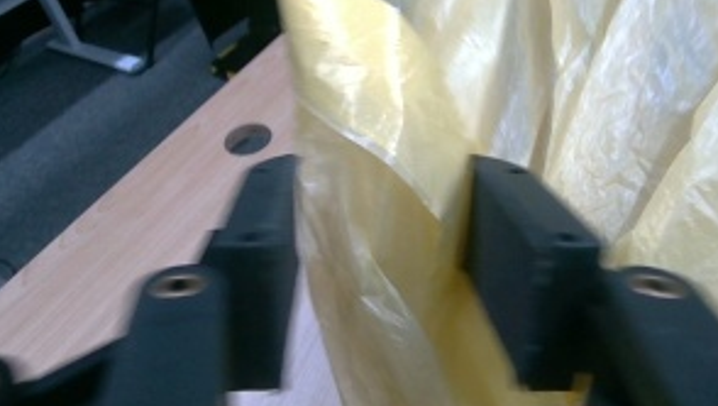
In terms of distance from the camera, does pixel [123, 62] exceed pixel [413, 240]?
Yep

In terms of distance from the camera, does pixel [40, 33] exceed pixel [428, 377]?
Yep

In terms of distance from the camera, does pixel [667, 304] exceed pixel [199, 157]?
Nope

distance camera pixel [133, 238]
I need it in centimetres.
Approx. 46.0 centimetres

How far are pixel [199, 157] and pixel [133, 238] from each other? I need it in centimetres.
Approx. 10.8 centimetres

